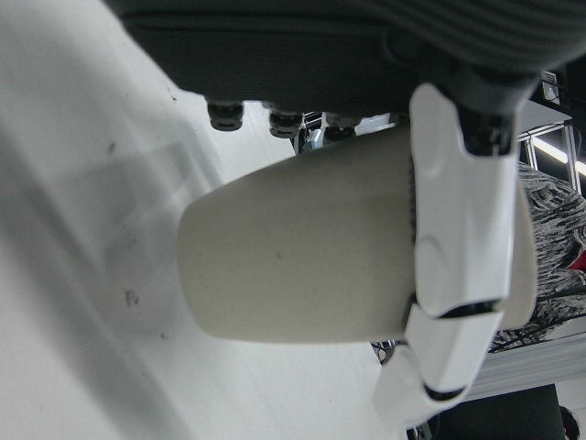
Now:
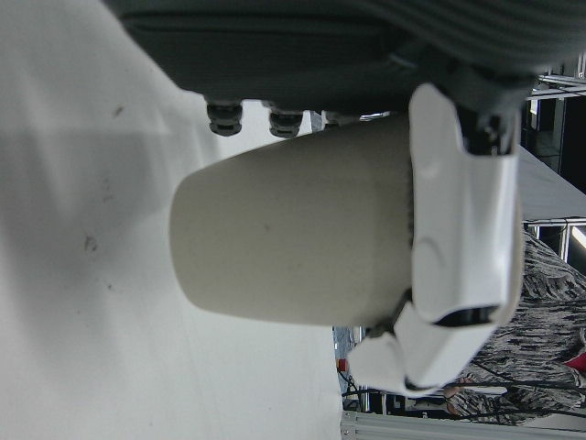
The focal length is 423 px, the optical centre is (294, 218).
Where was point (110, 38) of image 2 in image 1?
[79, 71]
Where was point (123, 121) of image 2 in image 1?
[119, 156]
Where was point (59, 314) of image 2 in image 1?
[125, 383]
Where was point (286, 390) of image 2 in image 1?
[337, 376]
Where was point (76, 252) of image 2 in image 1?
[120, 311]
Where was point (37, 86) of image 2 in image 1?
[25, 144]
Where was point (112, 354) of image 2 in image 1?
[185, 403]
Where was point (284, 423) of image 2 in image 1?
[346, 409]
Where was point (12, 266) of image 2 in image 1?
[65, 349]
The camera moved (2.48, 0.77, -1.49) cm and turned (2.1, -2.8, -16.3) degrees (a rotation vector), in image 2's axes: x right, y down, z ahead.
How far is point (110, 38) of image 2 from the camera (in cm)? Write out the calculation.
Match in image 1: (79, 71)
Lens distortion: small
Corrected for the turn = (79, 71) rotated by (-2.1, 2.8, 16.3) degrees = (152, 41)
Parallax in x = 152 - 110 = 42 px
Pixels from centre = 152 - 294 = -142 px
Depth = (focal length * move right - pixels from centre * move ahead) / parallax = (423 * 2.48 - (-142) * (-1.49)) / 42 = (1049.04 - 211.58) / 42 = 837.46 / 42 = 19.9 cm
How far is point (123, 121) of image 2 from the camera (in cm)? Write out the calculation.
Match in image 1: (119, 156)
Lens distortion: small
Corrected for the turn = (119, 156) rotated by (-2.1, 2.8, 16.3) degrees = (165, 130)
Parallax in x = 165 - 123 = 42 px
Pixels from centre = 165 - 294 = -129 px
Depth = (focal length * move right - pixels from centre * move ahead) / parallax = (423 * 2.48 - (-129) * (-1.49)) / 42 = (1049.04 - 192.21) / 42 = 856.83 / 42 = 20.4 cm
